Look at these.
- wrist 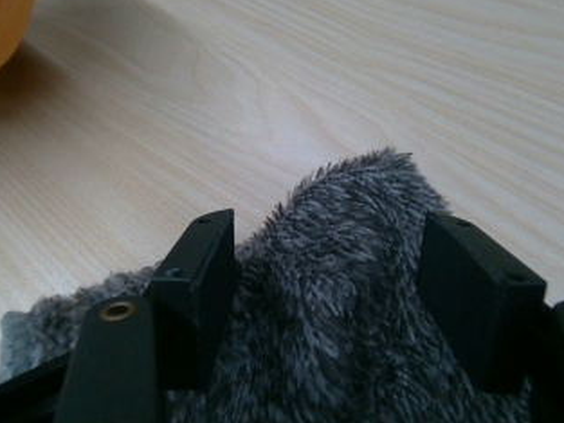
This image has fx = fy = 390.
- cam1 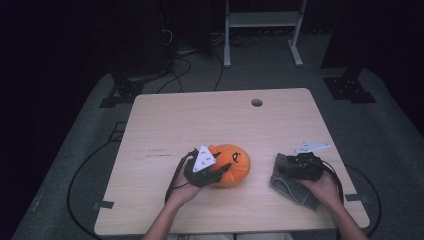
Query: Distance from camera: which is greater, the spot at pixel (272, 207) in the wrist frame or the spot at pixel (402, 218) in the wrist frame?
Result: spot at pixel (272, 207) in the wrist frame
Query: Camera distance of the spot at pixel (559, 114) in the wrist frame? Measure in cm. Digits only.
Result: 15.5
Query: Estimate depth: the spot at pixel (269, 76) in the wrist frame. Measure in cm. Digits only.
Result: 17.7
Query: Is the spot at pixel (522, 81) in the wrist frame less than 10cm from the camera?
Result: no
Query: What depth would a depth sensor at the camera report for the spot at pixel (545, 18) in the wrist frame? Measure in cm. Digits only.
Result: 18.4
